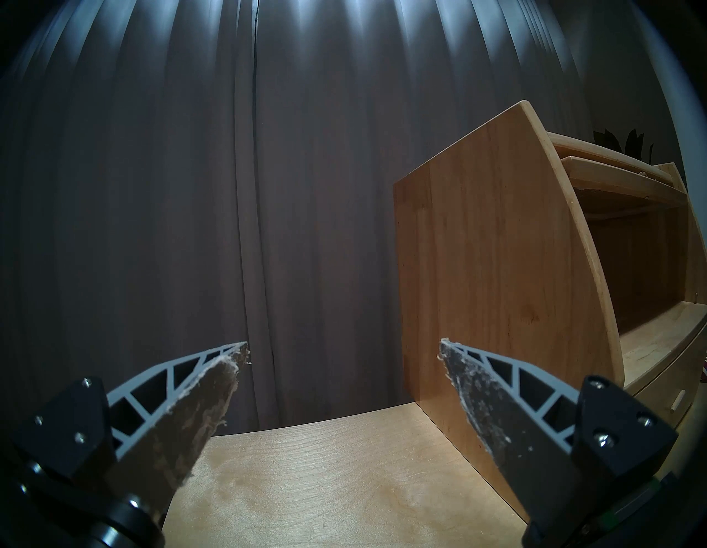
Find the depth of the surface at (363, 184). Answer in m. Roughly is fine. I'd estimate 1.02 m.
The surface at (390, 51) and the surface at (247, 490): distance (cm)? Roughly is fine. Best guess: 146 cm.
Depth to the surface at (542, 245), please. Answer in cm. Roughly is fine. Around 20 cm.
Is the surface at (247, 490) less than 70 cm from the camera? Yes.
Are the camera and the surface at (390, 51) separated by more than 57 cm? Yes.
